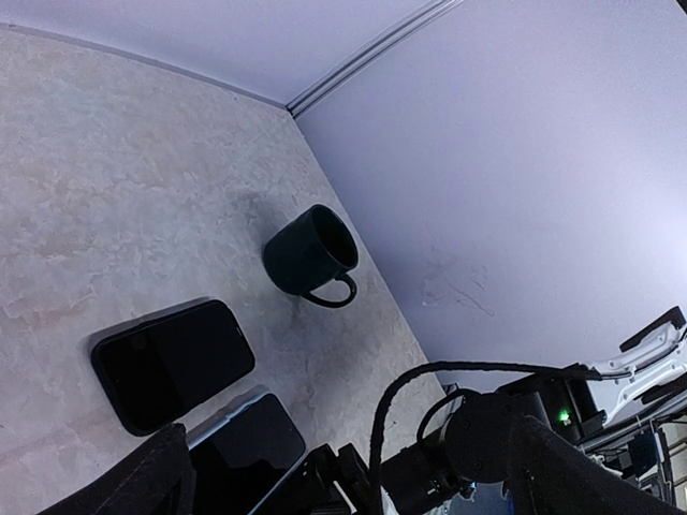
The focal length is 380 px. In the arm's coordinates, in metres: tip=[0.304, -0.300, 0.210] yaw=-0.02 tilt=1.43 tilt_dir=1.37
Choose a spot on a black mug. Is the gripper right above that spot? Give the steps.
Black mug: pixel (313, 251)
Spot straight below the gripper: (101, 495)
Offset right in the image ≈ 0.102 m
Offset up in the image ≈ 0.291 m
Image right, in the arm's axes = (cos(yaw), sin(yaw)) = (cos(-0.02), sin(-0.02)) = (1.000, -0.020)
Image up, in the arm's axes = (-sin(yaw), cos(yaw)) = (0.020, 1.000)
Move = offset right × image right + offset up × image up = 0.102 × (1.000, -0.020) + 0.291 × (0.020, 1.000) = (0.108, 0.289) m
New position = tip + move = (0.304, -0.300) + (0.108, 0.289) = (0.412, -0.011) m
Length of the move = √(0.108² + 0.289²) = 0.309 m
Lined up (within 0.02 m)? 0.309 ≥ 0.02, so no
